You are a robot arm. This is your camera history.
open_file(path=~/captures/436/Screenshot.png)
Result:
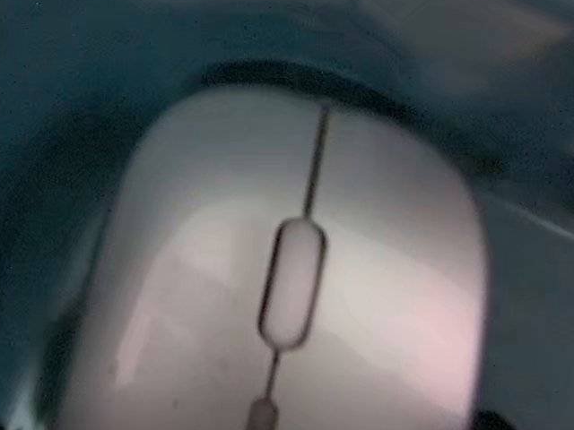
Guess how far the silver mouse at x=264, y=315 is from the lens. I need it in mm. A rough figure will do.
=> approximately 83 mm
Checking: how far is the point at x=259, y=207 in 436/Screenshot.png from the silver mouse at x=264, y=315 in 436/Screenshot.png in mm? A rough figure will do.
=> approximately 13 mm
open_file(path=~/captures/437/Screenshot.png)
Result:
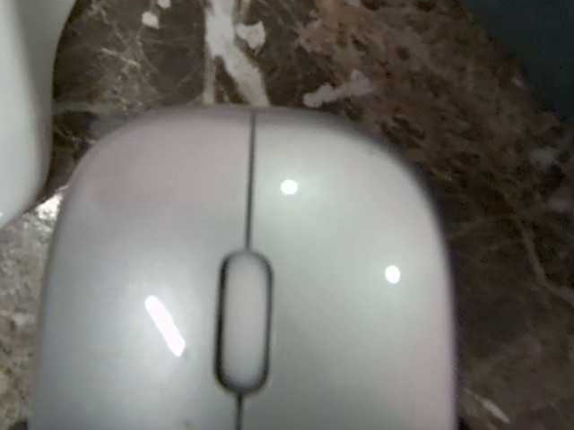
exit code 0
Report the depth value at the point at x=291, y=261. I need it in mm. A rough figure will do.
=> approximately 81 mm
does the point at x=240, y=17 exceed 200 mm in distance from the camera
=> no
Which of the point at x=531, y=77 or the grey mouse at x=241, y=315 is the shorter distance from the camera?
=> the grey mouse at x=241, y=315
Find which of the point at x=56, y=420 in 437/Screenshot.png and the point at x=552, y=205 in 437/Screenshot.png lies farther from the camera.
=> the point at x=552, y=205 in 437/Screenshot.png
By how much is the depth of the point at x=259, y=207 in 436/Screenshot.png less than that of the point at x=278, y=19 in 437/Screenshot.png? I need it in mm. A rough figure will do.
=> 46 mm
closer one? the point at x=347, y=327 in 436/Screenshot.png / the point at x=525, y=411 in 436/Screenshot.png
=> the point at x=347, y=327 in 436/Screenshot.png
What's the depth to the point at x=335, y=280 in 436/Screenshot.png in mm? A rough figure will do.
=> approximately 83 mm
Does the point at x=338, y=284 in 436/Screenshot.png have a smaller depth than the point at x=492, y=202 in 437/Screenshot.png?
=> yes
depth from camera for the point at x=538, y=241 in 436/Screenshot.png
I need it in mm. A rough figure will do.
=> approximately 109 mm
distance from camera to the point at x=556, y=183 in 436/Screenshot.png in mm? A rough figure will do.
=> approximately 100 mm
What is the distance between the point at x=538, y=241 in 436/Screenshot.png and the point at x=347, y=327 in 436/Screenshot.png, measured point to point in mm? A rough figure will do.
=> approximately 44 mm
